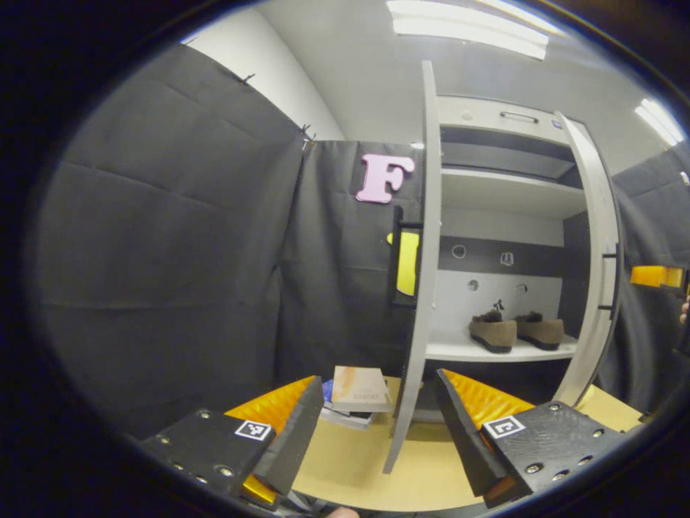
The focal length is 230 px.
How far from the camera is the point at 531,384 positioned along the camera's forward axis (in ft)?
1.504

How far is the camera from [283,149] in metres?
1.209

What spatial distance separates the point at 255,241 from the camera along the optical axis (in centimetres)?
104.4

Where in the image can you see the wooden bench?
(356, 467)

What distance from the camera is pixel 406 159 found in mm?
1177

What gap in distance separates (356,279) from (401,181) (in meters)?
0.650

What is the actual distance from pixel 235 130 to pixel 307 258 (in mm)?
835

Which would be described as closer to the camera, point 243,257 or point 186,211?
point 186,211

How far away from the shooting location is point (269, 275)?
1144mm

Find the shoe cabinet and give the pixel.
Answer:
(511, 133)

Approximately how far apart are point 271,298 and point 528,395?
1.219 m

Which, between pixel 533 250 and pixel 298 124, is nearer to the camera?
pixel 533 250

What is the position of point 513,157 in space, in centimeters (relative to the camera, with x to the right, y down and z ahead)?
(52.9, -38.0, 52.1)

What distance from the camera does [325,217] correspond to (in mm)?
1218

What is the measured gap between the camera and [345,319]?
1.120 m

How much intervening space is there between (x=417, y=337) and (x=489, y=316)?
47.2cm

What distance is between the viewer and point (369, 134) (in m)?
2.634

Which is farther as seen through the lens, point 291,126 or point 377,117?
point 377,117

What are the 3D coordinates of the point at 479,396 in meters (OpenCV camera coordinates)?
(0.075, 0.092, 0.094)
